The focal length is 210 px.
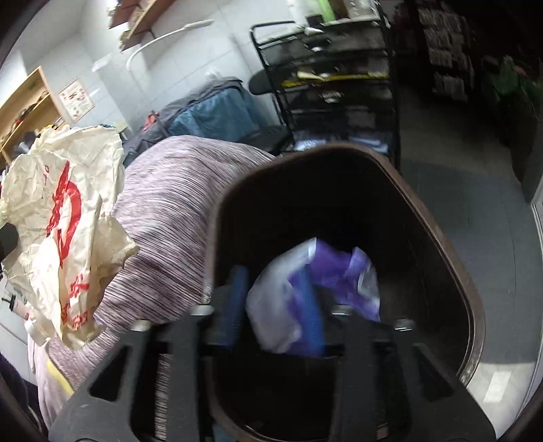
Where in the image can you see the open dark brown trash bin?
[451,245]

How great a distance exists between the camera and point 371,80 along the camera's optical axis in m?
0.381

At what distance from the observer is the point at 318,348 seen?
0.062 metres

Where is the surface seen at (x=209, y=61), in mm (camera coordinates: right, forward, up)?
(-403, 1015, 1019)

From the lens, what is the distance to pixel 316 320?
0.073m

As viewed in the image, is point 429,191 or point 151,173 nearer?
point 151,173

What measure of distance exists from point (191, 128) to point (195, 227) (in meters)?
0.737

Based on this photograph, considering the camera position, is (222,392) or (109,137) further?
(222,392)

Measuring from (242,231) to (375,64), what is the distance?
1.570 ft

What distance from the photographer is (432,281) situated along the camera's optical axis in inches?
5.51

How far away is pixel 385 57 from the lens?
318 millimetres

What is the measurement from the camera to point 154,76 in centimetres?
130.0

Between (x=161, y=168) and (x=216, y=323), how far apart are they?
0.262 meters

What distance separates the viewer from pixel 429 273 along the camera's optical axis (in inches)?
5.68

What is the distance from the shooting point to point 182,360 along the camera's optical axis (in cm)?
4.8

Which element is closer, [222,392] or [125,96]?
[222,392]

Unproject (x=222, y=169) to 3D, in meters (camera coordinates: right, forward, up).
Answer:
(-0.076, 0.304, 0.076)

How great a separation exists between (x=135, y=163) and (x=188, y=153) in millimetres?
198
